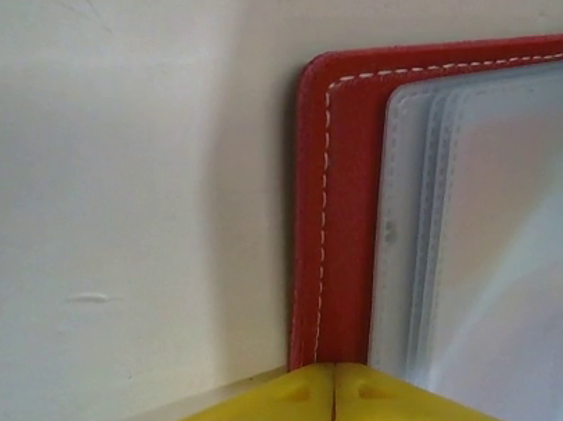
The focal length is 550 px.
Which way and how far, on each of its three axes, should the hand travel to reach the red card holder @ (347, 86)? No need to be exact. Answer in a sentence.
In gripper coordinates, the offset from the fingertips to the red card holder is 1 mm to the right, 53 mm up and 2 mm forward.

